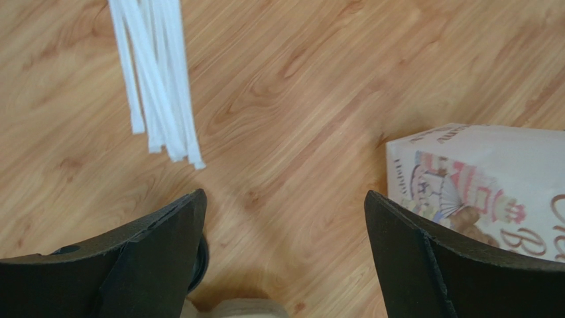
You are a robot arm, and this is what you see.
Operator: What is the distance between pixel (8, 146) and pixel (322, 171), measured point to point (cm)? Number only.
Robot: 38.2
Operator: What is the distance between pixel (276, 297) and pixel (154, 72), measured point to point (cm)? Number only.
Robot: 33.6
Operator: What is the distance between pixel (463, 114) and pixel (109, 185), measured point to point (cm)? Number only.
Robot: 49.4
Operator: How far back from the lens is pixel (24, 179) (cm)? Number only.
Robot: 33.9
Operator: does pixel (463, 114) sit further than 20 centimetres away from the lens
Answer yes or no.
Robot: Yes
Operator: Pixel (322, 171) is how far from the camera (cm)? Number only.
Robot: 39.3
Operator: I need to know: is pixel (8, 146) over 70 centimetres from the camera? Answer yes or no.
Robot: No
